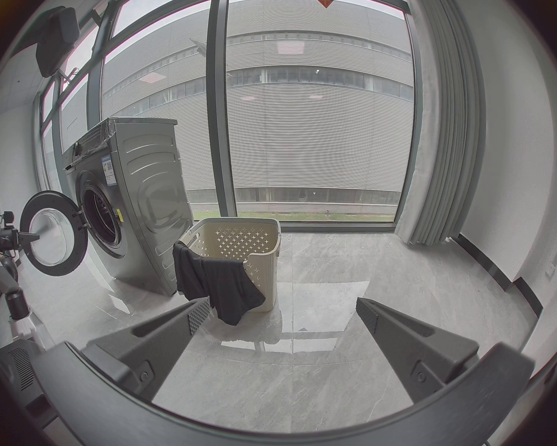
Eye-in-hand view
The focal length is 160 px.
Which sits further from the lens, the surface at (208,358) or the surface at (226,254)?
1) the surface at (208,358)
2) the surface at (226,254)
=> 2) the surface at (226,254)
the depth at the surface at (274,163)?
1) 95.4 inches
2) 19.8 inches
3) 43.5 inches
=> 3) 43.5 inches
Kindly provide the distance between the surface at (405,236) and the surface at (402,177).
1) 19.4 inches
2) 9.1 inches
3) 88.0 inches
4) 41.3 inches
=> 1) 19.4 inches
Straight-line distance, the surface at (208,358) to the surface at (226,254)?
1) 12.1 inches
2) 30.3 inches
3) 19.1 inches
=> 3) 19.1 inches
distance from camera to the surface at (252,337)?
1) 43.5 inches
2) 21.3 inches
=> 2) 21.3 inches
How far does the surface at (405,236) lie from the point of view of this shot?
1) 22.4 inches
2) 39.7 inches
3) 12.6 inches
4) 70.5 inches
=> 2) 39.7 inches
